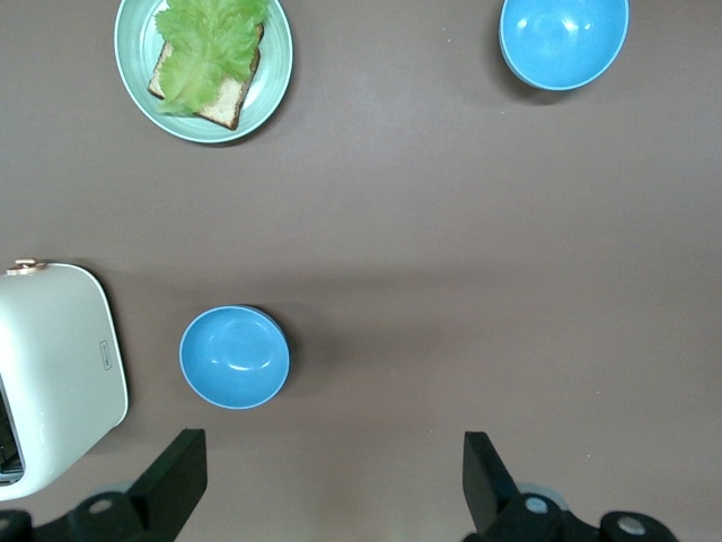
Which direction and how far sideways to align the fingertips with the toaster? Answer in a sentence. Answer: Centering the tool tip on the toaster calls for a sideways translation of 0.318 m to the left.
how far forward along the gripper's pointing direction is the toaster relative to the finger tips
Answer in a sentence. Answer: Looking down the gripper's axis, the fingertips are behind the toaster by 0.300 m.
